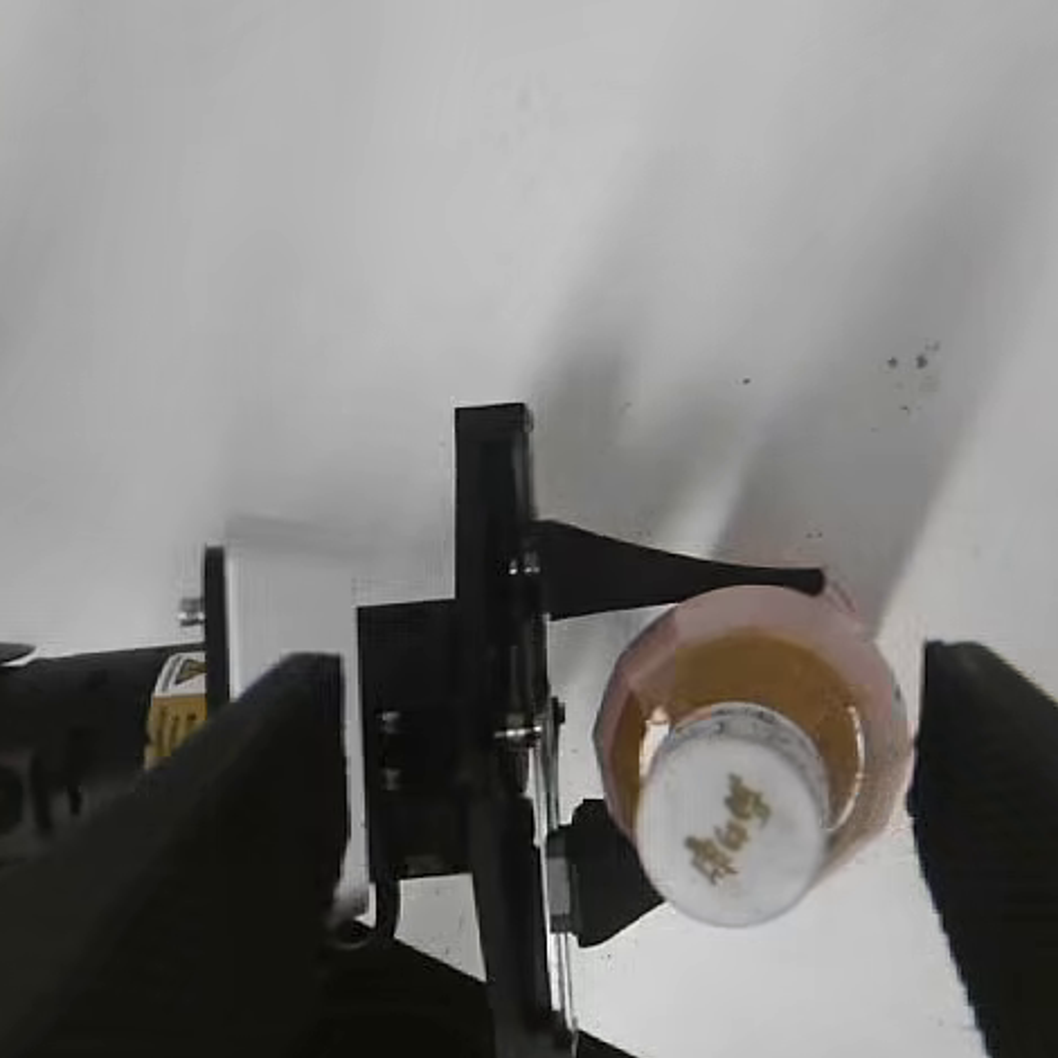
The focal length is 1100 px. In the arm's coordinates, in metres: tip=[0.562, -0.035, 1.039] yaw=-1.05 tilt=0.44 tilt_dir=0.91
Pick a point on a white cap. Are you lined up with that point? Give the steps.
White cap: pixel (732, 816)
Spot straight below the gripper: (715, 611)
Offset right in the image ≈ 0.007 m
Offset up in the image ≈ -0.024 m
Image right, in the arm's axes = (cos(yaw), sin(yaw)) = (cos(-1.05), sin(-1.05)) = (0.498, -0.867)
Image up, in the arm's axes = (-sin(yaw), cos(yaw)) = (0.867, 0.498)
Move = offset right × image right + offset up × image up = 0.007 × (0.498, -0.867) + (-0.024) × (0.867, 0.498) = (-0.017, -0.018) m
New position = tip + move = (0.562, -0.035) + (-0.017, -0.018) = (0.545, -0.053) m
Distance to move = √((-0.017)² + (-0.018)²) = 0.025 m
Lined up (within 0.02 m)? 0.025 ≥ 0.02, so no
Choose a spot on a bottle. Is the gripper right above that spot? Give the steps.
Bottle: pixel (752, 732)
Spot straight below the gripper: (715, 611)
Offset right in the image ≈ 0.010 m
Offset up in the image ≈ -0.013 m
Image right, in the arm's axes = (cos(yaw), sin(yaw)) = (cos(-1.05), sin(-1.05)) = (0.498, -0.867)
Image up, in the arm's axes = (-sin(yaw), cos(yaw)) = (0.867, 0.498)
Move = offset right × image right + offset up × image up = 0.010 × (0.498, -0.867) + (-0.013) × (0.867, 0.498) = (-0.006, -0.015) m
New position = tip + move = (0.562, -0.035) + (-0.006, -0.015) = (0.556, -0.050) m
Distance to move = √((-0.006)² + (-0.015)²) = 0.016 m
Lined up (within 0.02 m)? 0.016 < 0.02, so yes
